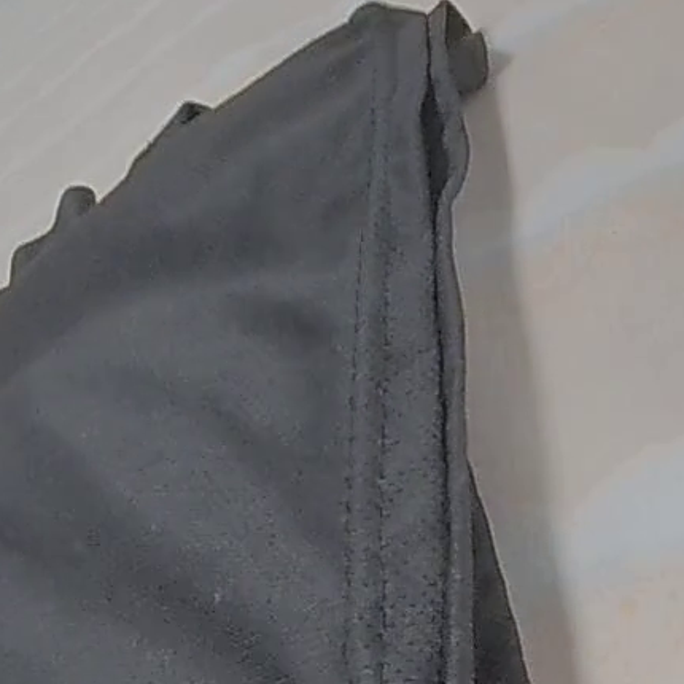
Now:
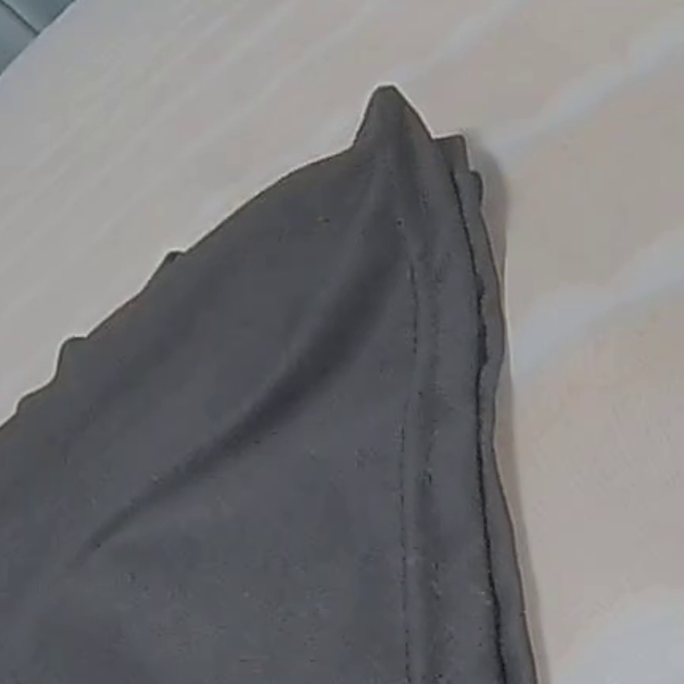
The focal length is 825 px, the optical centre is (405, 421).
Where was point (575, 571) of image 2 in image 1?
[594, 420]
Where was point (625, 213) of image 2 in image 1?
[666, 82]
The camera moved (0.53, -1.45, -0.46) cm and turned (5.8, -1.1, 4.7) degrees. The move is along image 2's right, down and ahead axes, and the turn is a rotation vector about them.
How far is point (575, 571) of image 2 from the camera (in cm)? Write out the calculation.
Same point in image 1: (594, 420)
Lens distortion: small
With the camera's turn undone = (594, 420) rotated by (-5.8, 1.1, -4.7) degrees = (614, 488)
Shift in y = 488 - 571 = -83 px
Pixels from centre = 488 - 421 = 67 px
Depth = (focal length * move down - pixels from centre * move ahead) / shift = (825 * (-1.45) - 67 * (-0.46)) / (-83) = (-1196.25 - (-30.82)) / (-83) = -1165.43 / (-83) = 14.0 cm
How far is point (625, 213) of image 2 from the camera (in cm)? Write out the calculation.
Same point in image 1: (666, 82)
Lens distortion: too large to triangulate
Depth: about 17.6 cm
